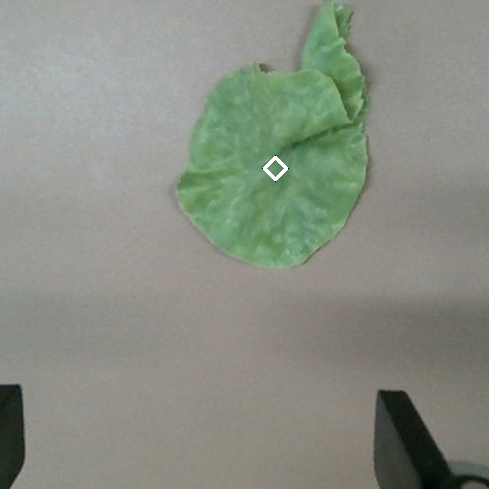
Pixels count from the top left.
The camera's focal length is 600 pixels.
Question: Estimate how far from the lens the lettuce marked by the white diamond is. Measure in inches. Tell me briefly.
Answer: That's 13.5 in.

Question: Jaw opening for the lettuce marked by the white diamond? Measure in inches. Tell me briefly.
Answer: Something like 3.9 in.

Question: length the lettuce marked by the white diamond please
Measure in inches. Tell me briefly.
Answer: Around 6.1 in, longest side.

